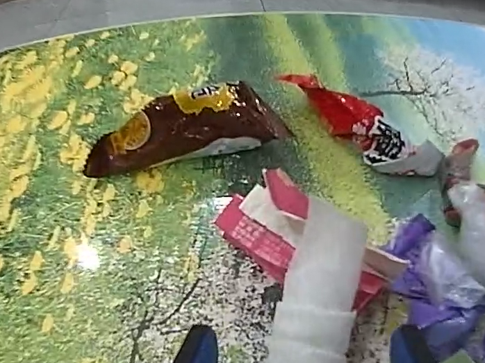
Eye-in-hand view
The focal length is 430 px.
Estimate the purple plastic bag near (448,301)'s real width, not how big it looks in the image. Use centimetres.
2.9 cm
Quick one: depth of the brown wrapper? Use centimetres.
21.1 cm
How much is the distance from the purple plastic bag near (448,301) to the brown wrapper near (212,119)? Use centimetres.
14.3 cm
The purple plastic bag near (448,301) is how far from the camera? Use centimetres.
15.5 cm
